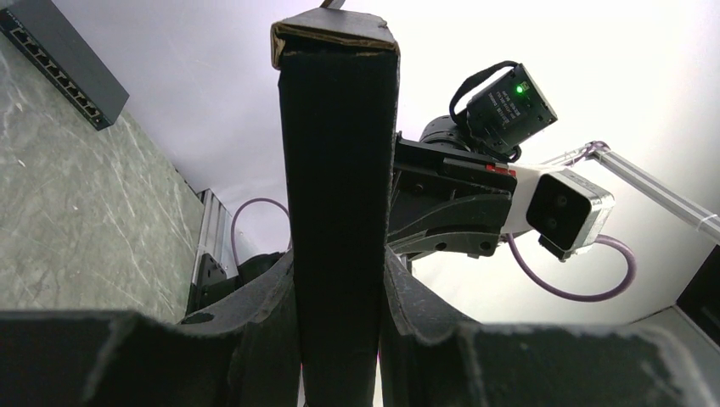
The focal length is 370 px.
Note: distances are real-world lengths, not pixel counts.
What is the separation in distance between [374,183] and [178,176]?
27.61 inches

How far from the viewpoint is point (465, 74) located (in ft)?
2.618

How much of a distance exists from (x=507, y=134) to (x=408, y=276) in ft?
0.789

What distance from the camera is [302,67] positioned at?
7.3cm

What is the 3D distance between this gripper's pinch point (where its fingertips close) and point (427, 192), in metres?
0.119

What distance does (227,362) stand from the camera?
0.060 m

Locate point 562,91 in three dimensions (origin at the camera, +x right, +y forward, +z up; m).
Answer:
(0.502, 0.897, 0.283)

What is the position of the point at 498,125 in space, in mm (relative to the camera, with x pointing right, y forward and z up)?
(116, 302, 66)

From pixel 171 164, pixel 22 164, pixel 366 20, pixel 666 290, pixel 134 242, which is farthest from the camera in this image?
pixel 666 290

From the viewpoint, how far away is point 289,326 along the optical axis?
105 mm

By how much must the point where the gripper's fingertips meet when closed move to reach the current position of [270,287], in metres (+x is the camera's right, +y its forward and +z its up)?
(-0.017, -0.053, -0.004)

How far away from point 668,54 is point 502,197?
3.384 feet

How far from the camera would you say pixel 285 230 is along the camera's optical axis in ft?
3.044

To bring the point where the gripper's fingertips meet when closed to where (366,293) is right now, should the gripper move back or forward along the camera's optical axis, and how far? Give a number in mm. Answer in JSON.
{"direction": "back", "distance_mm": 45}

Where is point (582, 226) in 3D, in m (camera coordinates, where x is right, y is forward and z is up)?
(0.141, 0.229, -0.013)

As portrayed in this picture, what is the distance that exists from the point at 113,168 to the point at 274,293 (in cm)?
53.8

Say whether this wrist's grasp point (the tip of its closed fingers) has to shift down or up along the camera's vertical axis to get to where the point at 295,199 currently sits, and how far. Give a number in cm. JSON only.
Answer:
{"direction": "up", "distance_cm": 1.9}

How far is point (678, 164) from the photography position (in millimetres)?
1178

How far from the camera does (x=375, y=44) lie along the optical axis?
72mm

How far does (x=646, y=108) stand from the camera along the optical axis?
1.003m

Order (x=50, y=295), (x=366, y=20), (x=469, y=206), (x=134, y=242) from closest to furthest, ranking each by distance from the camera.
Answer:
1. (x=366, y=20)
2. (x=469, y=206)
3. (x=50, y=295)
4. (x=134, y=242)

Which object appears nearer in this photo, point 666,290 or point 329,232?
point 329,232

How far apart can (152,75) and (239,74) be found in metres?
0.147

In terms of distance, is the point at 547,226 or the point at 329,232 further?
the point at 547,226

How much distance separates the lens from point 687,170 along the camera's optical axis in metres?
1.209

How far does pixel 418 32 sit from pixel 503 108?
19.51 inches

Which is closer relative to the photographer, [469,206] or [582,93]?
[469,206]
